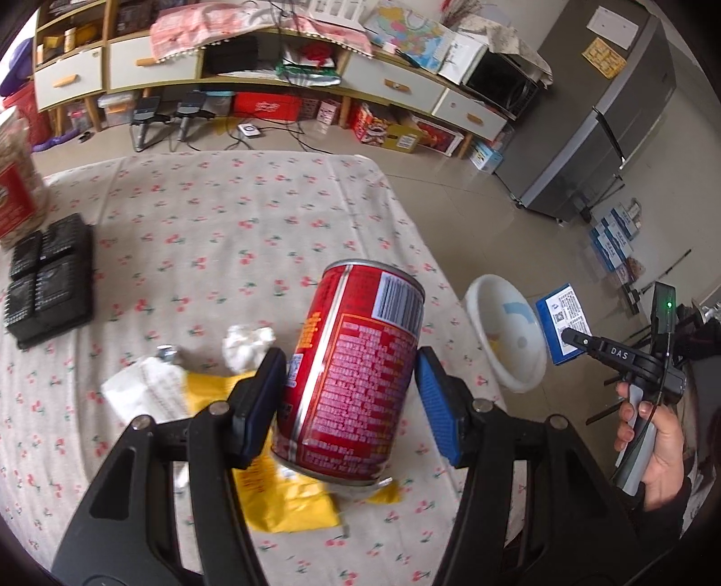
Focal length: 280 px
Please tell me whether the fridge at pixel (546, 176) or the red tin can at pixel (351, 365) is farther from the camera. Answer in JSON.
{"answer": "fridge"}
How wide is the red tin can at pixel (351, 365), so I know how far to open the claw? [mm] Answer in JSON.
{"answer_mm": 45}
